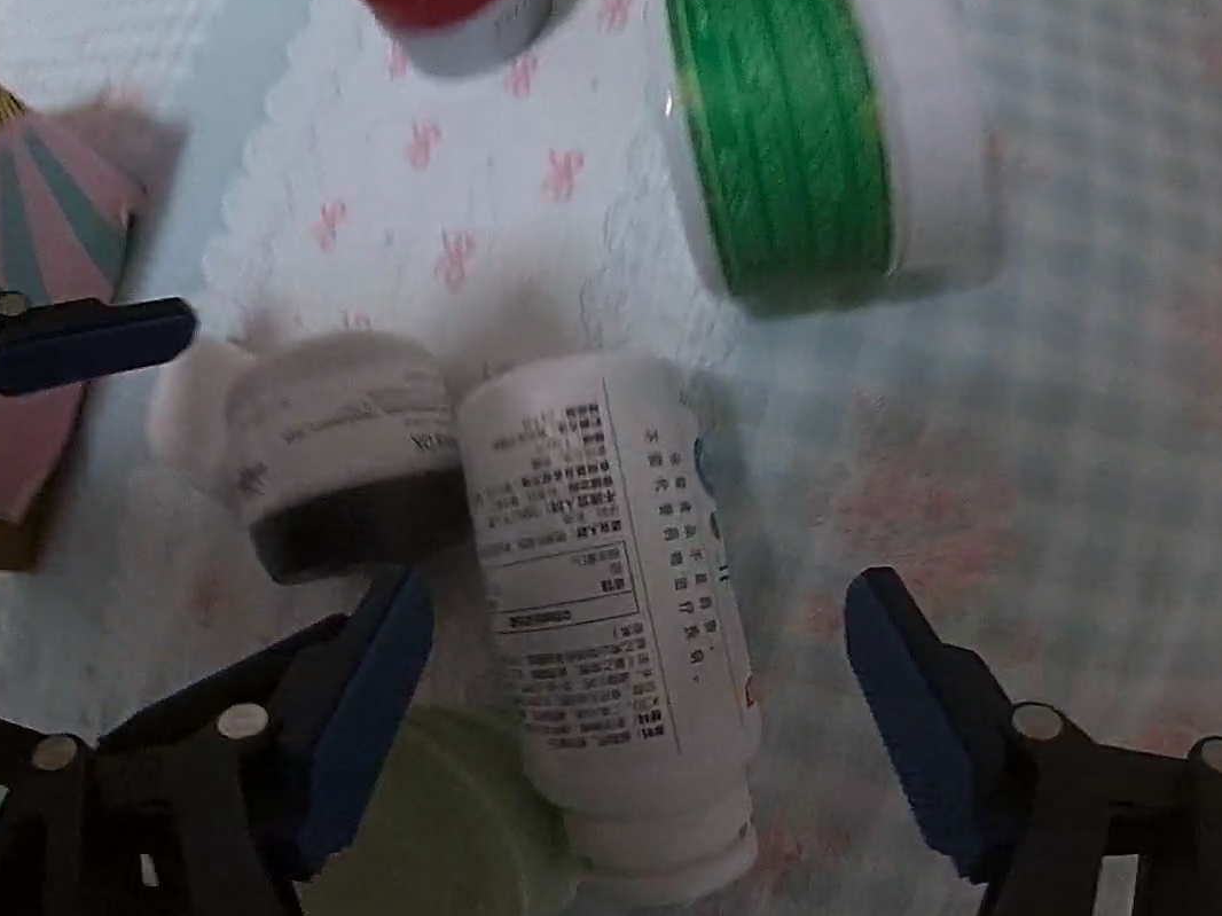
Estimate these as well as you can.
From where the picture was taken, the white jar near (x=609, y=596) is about 11.1 centimetres away.
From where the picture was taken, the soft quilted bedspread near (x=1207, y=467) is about 12.1 centimetres away.
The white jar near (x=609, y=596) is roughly 4.2 centimetres across.
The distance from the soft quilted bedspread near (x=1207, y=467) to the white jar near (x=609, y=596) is 13.9 centimetres.
